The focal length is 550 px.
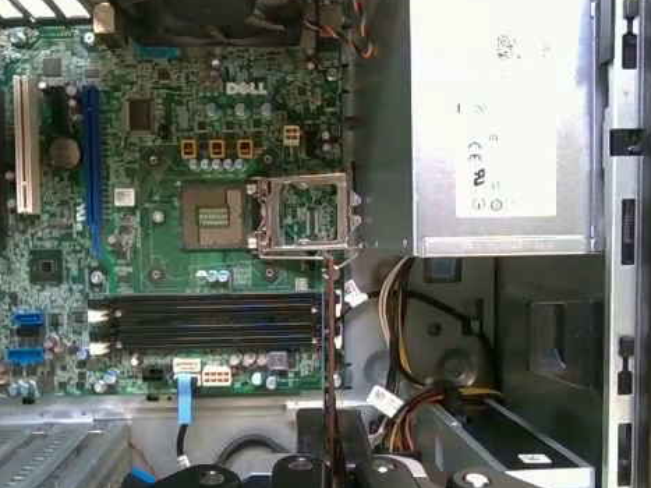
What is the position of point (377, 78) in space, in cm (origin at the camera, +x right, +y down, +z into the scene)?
(2.7, -8.8, 30.3)

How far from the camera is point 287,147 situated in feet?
1.208

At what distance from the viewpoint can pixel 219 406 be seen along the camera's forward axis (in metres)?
0.376

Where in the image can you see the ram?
[329,340]

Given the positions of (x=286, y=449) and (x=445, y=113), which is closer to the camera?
(x=445, y=113)

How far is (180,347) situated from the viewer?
1.164 feet

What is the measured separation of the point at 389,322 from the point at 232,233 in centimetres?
12.3

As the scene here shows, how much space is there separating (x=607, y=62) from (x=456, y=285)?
188mm

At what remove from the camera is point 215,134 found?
363 mm

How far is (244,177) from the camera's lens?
36.5 centimetres

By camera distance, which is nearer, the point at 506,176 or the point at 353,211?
the point at 506,176

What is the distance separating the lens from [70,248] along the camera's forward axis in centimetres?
35.3

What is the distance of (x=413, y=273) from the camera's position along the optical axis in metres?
0.385

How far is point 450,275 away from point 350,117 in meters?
0.129

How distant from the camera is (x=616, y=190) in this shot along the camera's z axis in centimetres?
23.1

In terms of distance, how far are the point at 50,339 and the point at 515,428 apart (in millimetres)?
286

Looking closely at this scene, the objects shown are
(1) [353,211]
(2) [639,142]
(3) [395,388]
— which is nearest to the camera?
(2) [639,142]

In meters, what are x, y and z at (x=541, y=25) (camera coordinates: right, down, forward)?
(0.089, -0.090, 0.238)
